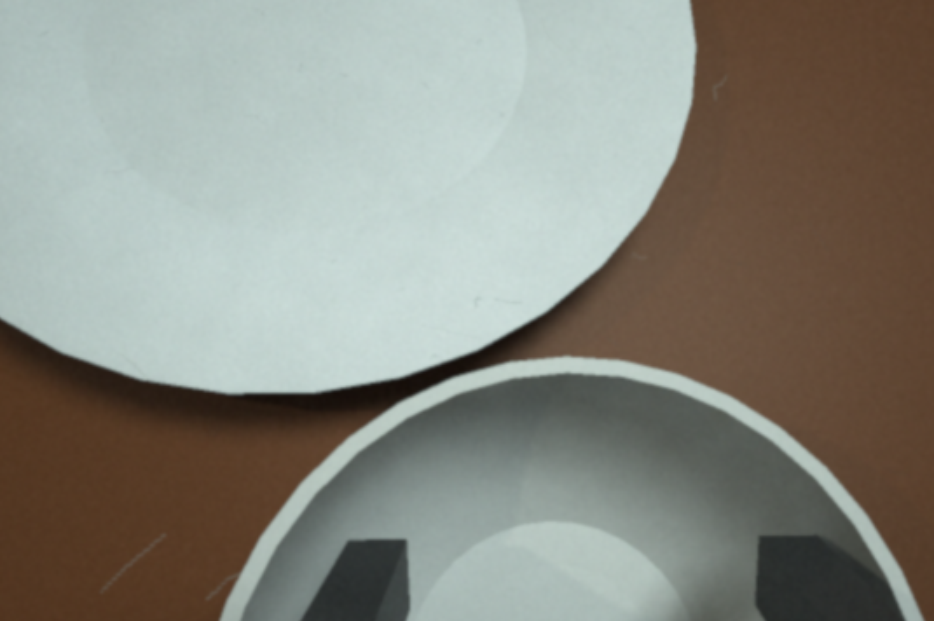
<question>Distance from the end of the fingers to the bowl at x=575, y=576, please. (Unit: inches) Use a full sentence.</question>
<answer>The bowl at x=575, y=576 lies roughly 1.0in from the fingertips.</answer>
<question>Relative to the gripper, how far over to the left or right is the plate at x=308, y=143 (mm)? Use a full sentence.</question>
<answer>Relative to the jaws, the side-to-side position of the plate at x=308, y=143 is 68mm to the left.</answer>
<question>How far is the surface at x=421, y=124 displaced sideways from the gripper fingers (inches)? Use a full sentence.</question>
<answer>The left-right offset of the surface at x=421, y=124 with respect to the end effector is 1.5in to the left.</answer>
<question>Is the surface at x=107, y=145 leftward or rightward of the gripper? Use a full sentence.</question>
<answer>Horizontally, the surface at x=107, y=145 is offset from the gripper to the left.</answer>
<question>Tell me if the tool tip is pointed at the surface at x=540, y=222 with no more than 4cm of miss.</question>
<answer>No</answer>
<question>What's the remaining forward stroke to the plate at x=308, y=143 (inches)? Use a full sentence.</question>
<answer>Counting only the direction the gripper points, the plate at x=308, y=143 is ahead of the jaw tips by 2.5in.</answer>
